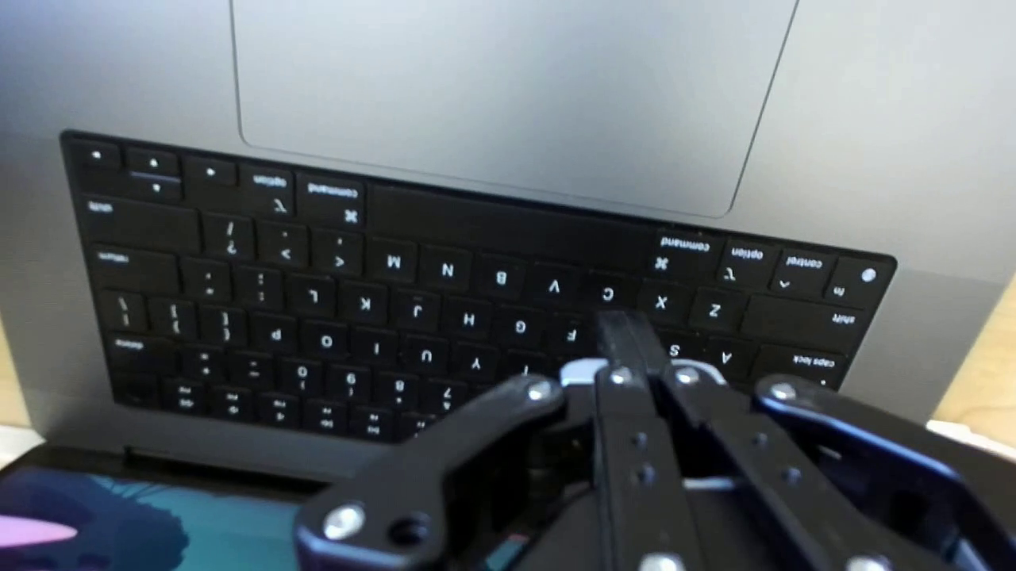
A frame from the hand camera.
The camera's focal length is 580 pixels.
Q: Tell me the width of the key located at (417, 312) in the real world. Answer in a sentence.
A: The estimated width of the key located at (417, 312) is 0.7 inches.
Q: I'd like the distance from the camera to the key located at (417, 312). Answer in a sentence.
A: The distance between the lens and the key located at (417, 312) is 8.4 inches.
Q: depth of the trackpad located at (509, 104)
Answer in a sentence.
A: The range from the camera to the trackpad located at (509, 104) is 7.1 inches.
